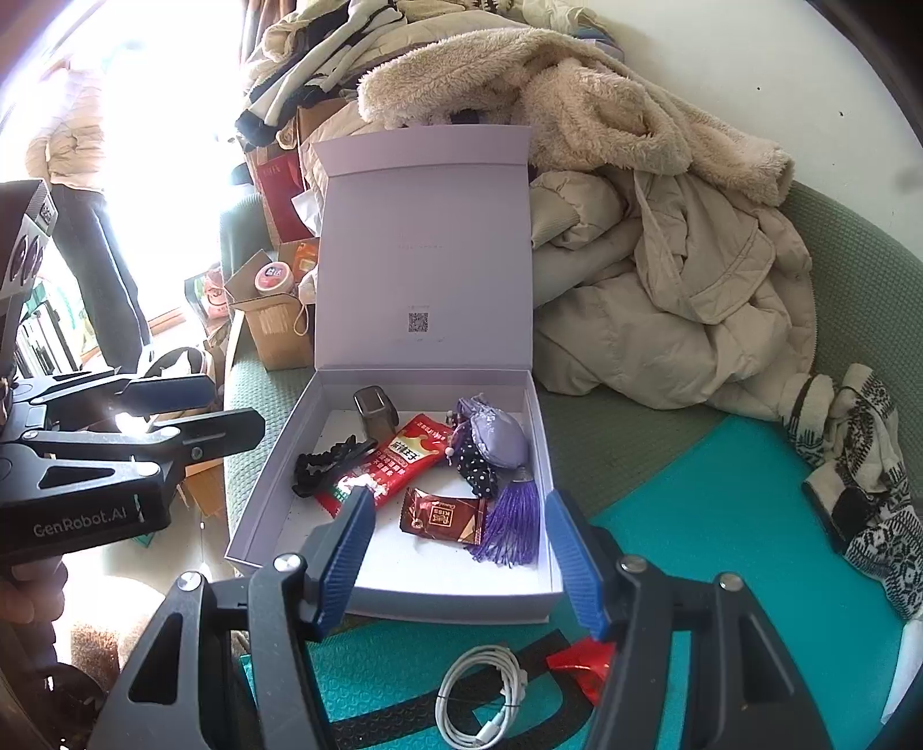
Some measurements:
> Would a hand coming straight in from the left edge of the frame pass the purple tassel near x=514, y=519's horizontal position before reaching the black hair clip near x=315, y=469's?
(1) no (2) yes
1
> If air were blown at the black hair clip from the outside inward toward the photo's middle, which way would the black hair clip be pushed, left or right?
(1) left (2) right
2
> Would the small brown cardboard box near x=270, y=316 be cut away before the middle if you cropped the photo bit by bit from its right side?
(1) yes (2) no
2
